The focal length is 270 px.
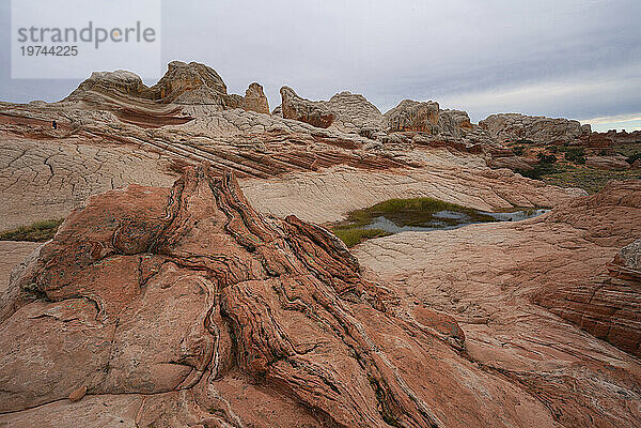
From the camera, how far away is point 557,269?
25.1ft

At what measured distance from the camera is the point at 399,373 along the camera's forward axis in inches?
138

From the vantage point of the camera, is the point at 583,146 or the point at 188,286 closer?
the point at 188,286

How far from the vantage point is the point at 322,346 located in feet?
11.8

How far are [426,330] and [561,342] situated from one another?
286 centimetres

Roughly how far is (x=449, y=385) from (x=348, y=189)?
21.3 m

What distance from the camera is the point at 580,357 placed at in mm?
4996

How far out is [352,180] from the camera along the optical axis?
84.0 ft

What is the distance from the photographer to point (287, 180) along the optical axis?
23.9 metres

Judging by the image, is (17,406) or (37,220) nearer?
(17,406)

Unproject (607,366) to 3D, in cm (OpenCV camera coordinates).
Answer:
(478, 254, 457)

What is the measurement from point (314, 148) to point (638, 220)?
23.5 metres

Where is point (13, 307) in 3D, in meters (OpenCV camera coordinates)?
(-4.21, 1.28, 3.75)

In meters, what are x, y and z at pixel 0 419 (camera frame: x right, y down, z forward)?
(-2.89, 1.86, 2.47)

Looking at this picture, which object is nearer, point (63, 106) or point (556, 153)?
point (63, 106)

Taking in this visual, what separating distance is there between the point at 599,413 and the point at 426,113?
4710 centimetres

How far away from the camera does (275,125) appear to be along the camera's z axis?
3136 cm

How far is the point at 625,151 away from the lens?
159 feet

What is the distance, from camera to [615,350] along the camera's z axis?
16.9ft

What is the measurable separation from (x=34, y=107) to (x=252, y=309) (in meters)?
36.9

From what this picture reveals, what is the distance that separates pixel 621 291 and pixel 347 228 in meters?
13.6

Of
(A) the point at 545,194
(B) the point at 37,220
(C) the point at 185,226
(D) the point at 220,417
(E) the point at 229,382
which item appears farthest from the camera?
(A) the point at 545,194

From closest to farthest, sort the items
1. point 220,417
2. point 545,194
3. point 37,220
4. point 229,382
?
point 220,417, point 229,382, point 37,220, point 545,194
